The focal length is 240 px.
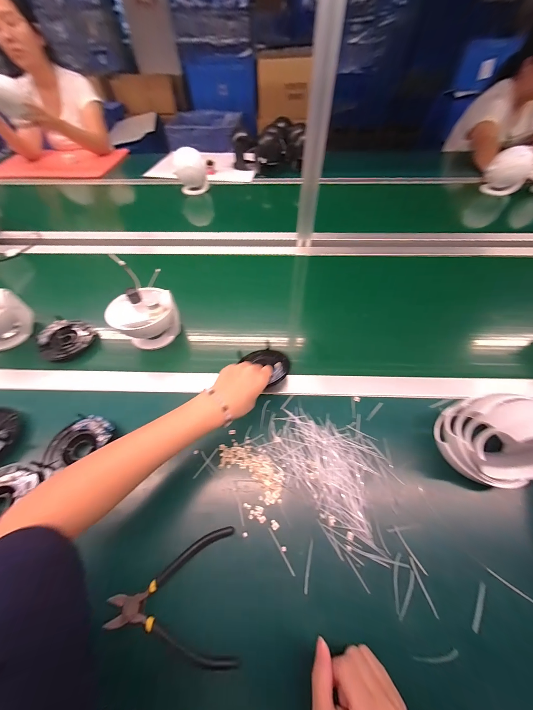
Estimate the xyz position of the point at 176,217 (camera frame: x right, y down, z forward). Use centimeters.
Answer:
(-65.7, -99.7, 175.9)

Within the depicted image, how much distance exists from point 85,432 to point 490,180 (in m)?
1.498

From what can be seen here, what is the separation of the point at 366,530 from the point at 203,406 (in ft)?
0.880

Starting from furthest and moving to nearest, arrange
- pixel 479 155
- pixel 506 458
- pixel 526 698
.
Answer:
pixel 479 155 → pixel 506 458 → pixel 526 698

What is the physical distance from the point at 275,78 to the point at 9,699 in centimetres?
276.1

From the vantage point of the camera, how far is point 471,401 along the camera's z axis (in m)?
0.340

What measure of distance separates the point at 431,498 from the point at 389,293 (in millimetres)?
648

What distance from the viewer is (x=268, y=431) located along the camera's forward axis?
39.1 cm

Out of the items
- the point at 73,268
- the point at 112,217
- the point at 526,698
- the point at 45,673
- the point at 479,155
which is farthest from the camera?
the point at 112,217

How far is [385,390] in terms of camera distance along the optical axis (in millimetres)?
426

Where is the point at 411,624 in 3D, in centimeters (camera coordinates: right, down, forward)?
(16.2, 30.1, 27.0)

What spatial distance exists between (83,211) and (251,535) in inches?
73.21

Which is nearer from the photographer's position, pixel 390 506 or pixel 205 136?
pixel 390 506

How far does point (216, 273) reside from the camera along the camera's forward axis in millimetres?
697

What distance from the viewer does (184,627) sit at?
0.867 feet

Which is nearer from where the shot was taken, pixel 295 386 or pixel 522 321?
pixel 295 386

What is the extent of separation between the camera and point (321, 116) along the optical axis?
1.633 feet

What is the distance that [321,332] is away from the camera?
1.005 meters

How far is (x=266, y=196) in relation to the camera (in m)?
1.121

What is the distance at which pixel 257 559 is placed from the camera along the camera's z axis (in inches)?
11.84

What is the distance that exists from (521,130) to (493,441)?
1773 millimetres

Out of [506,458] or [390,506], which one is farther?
[506,458]

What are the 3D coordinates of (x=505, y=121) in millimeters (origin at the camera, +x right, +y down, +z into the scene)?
(1145, -1121, 1161)
